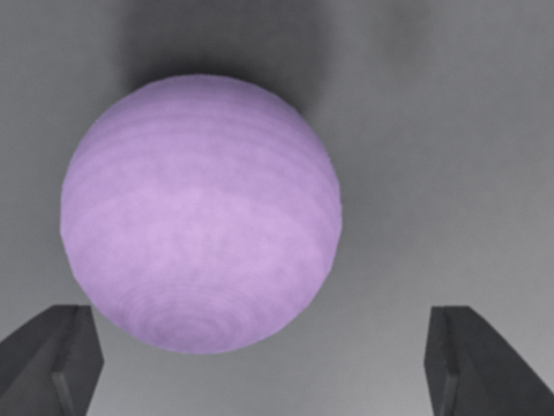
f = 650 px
Which one is less deep in the scene, the spot at (420, 103) or the ball at (201, 214)?
The ball at (201, 214) is closer to the camera.

Please determine whether the spot at (401, 266) is closer to the camera than the spot at (222, 227). (Y/N)
N.

What depth would a depth sensor at the camera report for the spot at (109, 207) (inches)?
It's 4.4 inches away.

So how far away from us is the spot at (468, 112) in this picture (inches)?
5.9 inches.

i need the depth for the spot at (331, 328)
Measure in inches.
The camera is 9.0 inches from the spot at (331, 328).

